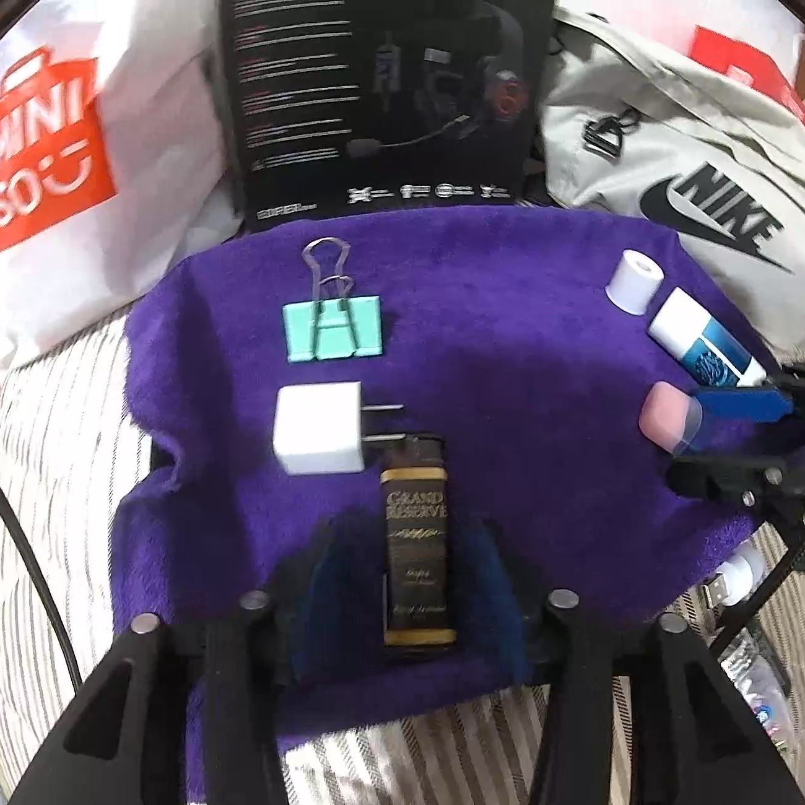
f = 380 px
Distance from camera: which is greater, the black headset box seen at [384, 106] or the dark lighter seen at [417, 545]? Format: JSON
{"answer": "black headset box"}
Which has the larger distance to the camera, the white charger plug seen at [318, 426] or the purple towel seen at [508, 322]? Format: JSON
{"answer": "purple towel"}
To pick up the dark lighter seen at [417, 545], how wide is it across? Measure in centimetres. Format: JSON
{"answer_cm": 2.0}
